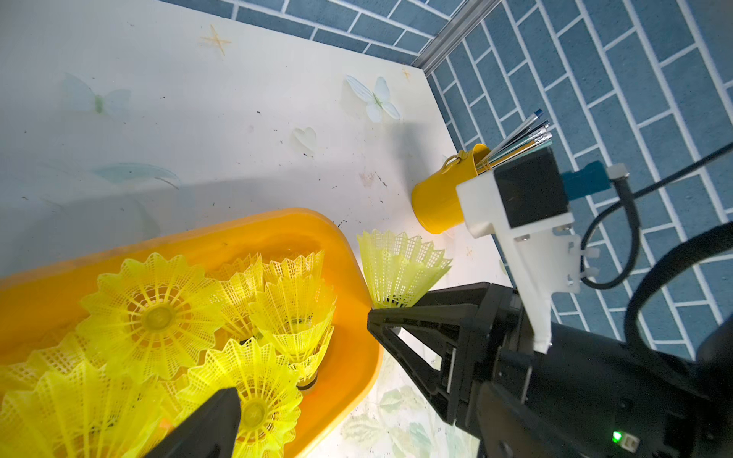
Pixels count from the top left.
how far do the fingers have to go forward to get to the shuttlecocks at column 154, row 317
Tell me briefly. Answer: Around 58 mm to go.
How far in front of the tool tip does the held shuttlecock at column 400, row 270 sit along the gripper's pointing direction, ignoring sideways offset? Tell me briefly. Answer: About 94 mm.
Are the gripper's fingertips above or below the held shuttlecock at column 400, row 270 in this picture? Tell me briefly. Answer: The gripper's fingertips appear below the held shuttlecock at column 400, row 270 in the picture.
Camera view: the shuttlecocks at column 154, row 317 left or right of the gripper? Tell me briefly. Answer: For the shuttlecocks at column 154, row 317, it's left.
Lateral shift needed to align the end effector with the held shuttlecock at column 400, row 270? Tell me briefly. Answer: Should be 30 mm to the right.
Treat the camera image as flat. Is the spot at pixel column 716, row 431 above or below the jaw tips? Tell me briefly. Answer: The spot at pixel column 716, row 431 appears below the jaw tips in the camera image.
